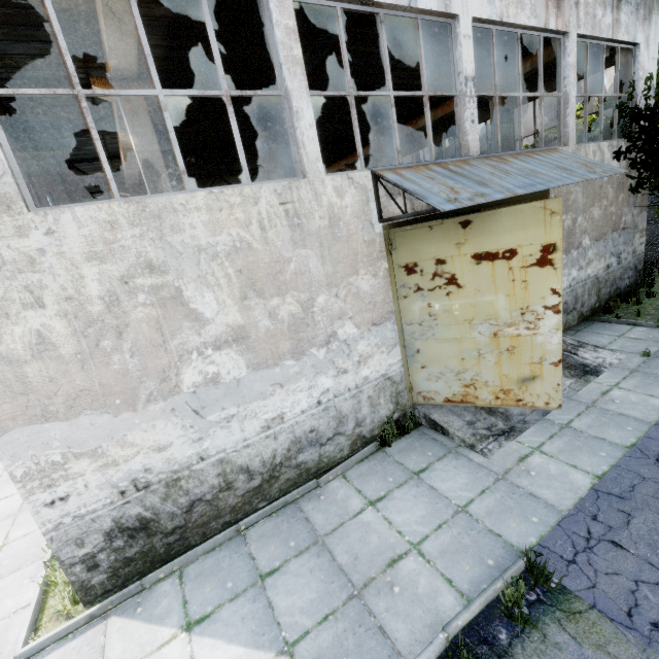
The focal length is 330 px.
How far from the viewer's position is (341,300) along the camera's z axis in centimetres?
619

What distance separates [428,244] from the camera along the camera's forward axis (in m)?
6.22

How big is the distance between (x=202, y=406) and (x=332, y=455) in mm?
2831

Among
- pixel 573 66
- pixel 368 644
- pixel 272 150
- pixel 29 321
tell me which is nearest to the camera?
pixel 368 644

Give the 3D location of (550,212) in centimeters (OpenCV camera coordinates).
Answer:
(355, -188, 530)

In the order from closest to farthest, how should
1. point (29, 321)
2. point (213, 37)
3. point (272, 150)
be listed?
point (29, 321)
point (213, 37)
point (272, 150)

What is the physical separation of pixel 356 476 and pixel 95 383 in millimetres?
4595

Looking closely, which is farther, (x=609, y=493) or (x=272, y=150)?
(x=272, y=150)

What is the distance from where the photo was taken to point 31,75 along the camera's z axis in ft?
28.7

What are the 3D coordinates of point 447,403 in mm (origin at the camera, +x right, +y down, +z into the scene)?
(2562, 1600, 7160)

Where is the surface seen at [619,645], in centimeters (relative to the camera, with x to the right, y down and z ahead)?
(291, 316, 330)

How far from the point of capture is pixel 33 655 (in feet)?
14.2

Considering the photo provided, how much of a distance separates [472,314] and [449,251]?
4.21 ft

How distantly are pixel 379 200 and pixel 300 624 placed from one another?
6544 mm

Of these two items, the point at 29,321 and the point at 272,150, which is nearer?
the point at 29,321

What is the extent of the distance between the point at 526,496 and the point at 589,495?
2.79 ft

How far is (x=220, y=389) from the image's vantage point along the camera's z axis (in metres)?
5.32

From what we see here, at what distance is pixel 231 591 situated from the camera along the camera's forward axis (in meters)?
4.62

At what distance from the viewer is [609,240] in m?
11.0

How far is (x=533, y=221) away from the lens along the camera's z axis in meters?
5.43

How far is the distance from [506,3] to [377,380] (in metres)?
8.58

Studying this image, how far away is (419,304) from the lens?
21.9 feet

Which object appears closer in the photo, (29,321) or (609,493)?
(29,321)
